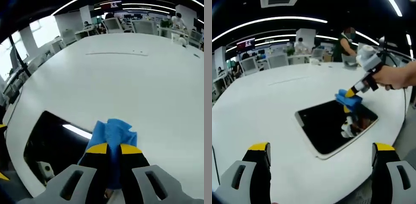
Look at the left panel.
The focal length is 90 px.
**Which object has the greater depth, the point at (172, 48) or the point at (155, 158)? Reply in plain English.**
That's the point at (172, 48).

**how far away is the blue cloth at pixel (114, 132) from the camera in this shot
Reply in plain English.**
I'd say 10.7cm.

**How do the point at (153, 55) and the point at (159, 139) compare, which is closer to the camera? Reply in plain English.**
The point at (159, 139), by the look of it.

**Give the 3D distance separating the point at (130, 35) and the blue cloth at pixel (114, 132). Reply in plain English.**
Somewhere around 77.9cm.

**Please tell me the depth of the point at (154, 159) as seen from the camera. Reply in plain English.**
9.7cm.

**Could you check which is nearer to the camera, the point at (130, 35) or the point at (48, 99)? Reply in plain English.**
It looks like the point at (48, 99) is nearer.

